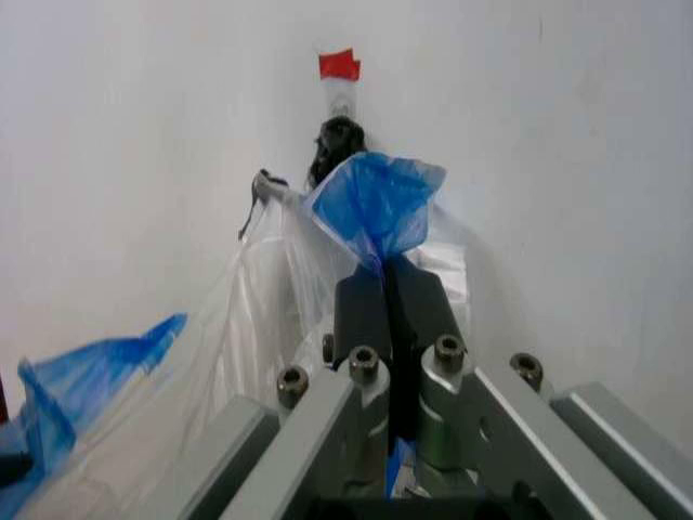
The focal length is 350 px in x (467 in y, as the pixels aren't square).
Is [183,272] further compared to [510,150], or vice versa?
[183,272]

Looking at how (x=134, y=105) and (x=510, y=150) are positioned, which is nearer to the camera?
(x=510, y=150)

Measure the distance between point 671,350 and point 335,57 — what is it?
20.68 inches

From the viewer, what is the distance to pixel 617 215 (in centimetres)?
43.9

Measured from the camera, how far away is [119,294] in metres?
0.64

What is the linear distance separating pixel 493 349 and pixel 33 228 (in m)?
0.84

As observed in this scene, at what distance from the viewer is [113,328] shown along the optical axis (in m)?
0.65

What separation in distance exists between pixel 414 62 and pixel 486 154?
0.437ft

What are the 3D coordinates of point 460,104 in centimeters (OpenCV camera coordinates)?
(15.4, -15.7, 46.4)

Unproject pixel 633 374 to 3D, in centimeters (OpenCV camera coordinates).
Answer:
(38.0, 10.9, 45.8)

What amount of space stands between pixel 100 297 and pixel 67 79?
0.954 feet

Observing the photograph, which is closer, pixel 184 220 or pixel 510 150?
pixel 510 150

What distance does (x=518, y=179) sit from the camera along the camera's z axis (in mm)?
460

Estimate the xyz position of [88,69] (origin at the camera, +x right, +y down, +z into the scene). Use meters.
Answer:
(-0.434, -0.246, 0.594)

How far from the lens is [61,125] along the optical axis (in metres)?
0.62

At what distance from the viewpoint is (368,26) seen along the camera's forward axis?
47.9 centimetres

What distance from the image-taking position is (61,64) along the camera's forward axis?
0.60 m

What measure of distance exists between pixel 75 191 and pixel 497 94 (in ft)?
2.33

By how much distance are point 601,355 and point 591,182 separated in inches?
6.78

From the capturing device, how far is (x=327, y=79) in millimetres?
501

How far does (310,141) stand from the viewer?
1.701 feet
